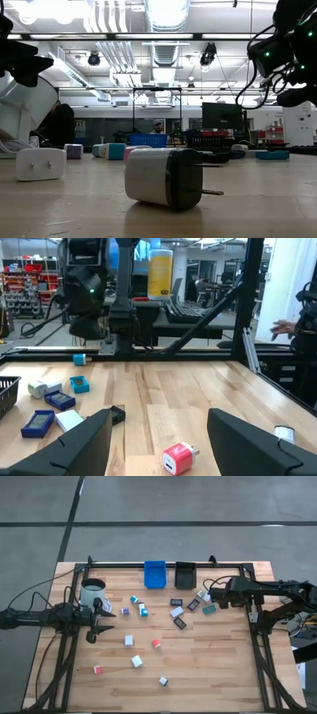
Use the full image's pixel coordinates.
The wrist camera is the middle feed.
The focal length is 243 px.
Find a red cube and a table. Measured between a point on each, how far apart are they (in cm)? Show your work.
Red cube: pixel (178, 459), depth ≈ 30.5 cm
Table: pixel (196, 395), depth ≈ 54.5 cm
Gap across the image ≈ 10.1 cm
Depth gap = 54.5 − 30.5 = 24.0 cm
Total distance = √(gap across the image² + depth gap²) = √(10.1² + 24.0²) = 26.0 cm
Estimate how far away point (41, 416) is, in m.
0.426
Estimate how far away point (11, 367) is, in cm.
69.1
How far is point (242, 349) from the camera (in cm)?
76.3
